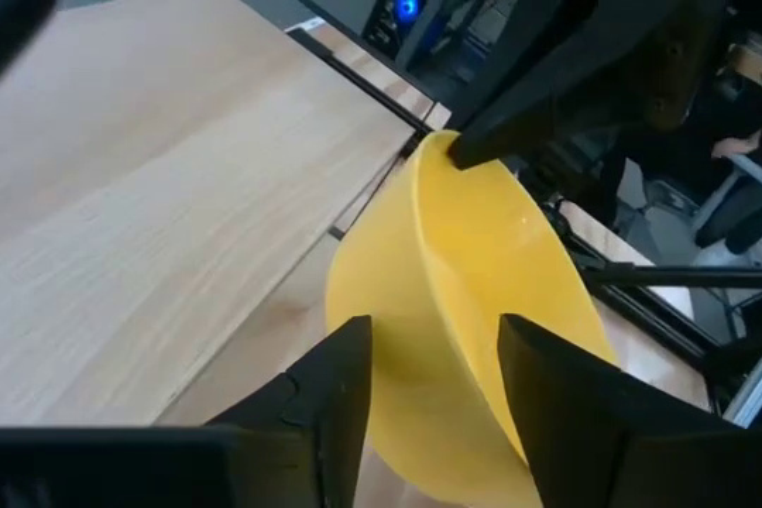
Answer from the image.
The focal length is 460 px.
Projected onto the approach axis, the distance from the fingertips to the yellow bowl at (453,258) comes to 90 millimeters.
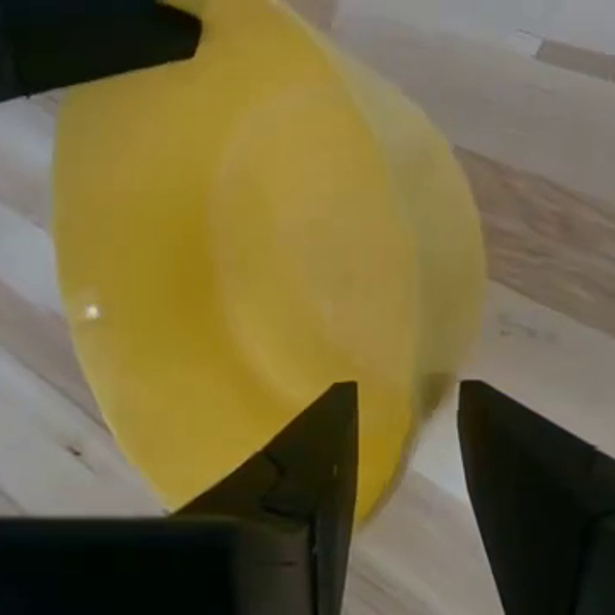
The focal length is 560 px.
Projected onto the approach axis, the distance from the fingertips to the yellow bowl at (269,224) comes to 59 millimeters.
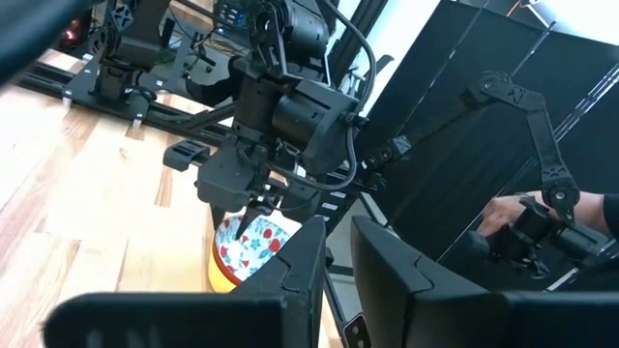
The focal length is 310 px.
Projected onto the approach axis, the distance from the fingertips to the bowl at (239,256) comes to 268 millimeters.
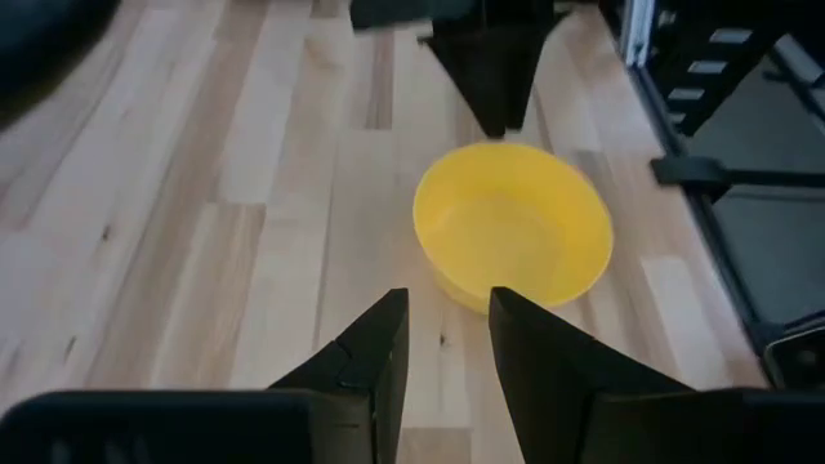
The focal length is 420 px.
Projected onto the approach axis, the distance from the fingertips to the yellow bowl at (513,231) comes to 182 millimeters.
